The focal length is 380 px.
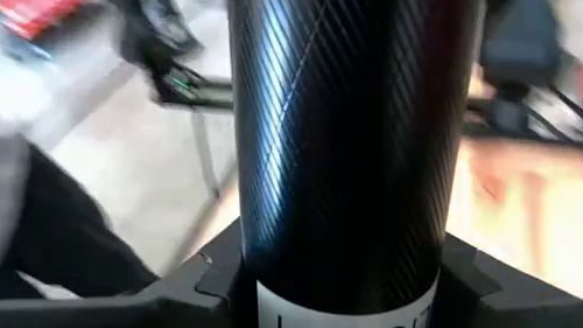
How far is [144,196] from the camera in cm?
173.2

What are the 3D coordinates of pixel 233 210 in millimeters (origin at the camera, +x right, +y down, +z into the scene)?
(-84, 67, 549)

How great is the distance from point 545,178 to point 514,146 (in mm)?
61

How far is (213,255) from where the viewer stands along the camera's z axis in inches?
2.82

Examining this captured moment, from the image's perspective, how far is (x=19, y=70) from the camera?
9.414 ft

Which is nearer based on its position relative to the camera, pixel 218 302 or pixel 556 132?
pixel 218 302

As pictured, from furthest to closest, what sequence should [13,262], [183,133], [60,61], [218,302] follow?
[60,61] > [183,133] > [13,262] > [218,302]

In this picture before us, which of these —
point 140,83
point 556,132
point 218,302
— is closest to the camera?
point 218,302

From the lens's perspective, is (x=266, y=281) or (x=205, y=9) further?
(x=205, y=9)

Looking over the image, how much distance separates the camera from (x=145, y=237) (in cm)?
156.0

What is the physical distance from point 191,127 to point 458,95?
2047 mm

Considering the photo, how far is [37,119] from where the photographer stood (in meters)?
2.437

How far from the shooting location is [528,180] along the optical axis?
18.59 inches

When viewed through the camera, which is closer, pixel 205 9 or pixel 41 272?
pixel 41 272

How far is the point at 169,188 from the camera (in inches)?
68.17

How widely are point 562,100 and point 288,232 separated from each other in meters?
0.580

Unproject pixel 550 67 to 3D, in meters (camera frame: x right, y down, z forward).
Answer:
(0.316, -0.118, 0.452)

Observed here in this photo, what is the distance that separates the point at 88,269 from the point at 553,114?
0.805 meters

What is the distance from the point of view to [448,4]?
0.158ft

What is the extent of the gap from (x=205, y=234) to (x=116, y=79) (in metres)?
2.427

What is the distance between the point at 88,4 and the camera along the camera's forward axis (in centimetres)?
307.6

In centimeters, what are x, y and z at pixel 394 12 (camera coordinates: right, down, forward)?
(1.3, -1.9, 4.6)

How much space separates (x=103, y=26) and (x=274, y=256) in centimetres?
374.3
